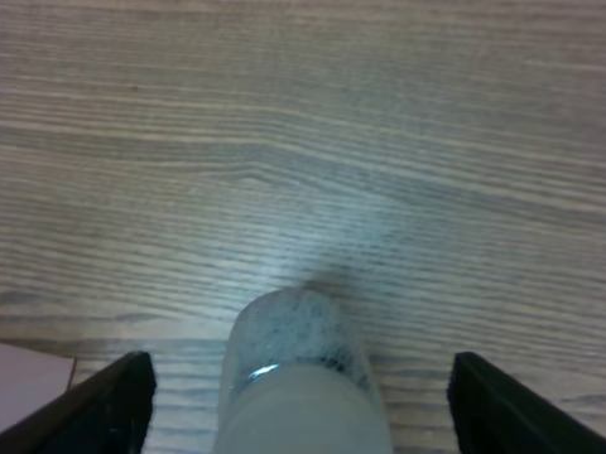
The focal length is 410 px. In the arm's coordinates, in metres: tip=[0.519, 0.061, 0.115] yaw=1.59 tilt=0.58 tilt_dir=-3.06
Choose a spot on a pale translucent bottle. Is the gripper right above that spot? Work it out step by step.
Pale translucent bottle: pixel (294, 341)
Going straight down, the gripper lands at: (298, 358)
Offset right in the picture: about -0.002 m
Offset up in the picture: about 0.005 m
Picture right, in the arm's axes = (cos(yaw), sin(yaw)) = (cos(1.59), sin(1.59)) = (-0.019, 1.000)
Picture up, in the arm's axes = (-sin(yaw), cos(yaw)) = (-1.000, -0.019)
Move = offset right * picture right + offset up * picture up = -0.002 * (-0.019, 1.000) + 0.005 * (-1.000, -0.019) = (-0.005, -0.002) m
Target = tip + move = (0.519, 0.061) + (-0.005, -0.002) = (0.514, 0.059) m
Distance to move = sqrt((-0.005)^2 + (-0.002)^2) = 0.005 m
Lined up (within 0.02 m)? 0.005 < 0.02, so yes
